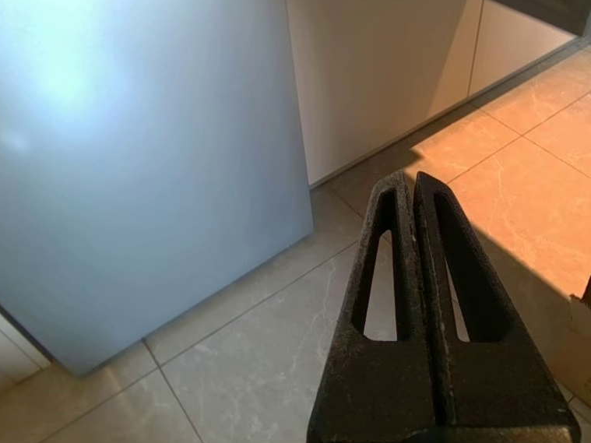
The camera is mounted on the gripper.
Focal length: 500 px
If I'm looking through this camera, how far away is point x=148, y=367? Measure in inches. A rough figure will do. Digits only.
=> 45
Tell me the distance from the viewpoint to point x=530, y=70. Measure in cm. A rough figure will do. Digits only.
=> 162
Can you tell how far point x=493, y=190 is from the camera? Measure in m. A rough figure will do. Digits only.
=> 1.34
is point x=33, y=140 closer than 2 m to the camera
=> Yes.
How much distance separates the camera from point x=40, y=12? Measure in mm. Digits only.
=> 673
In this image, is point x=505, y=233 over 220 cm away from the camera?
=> No.
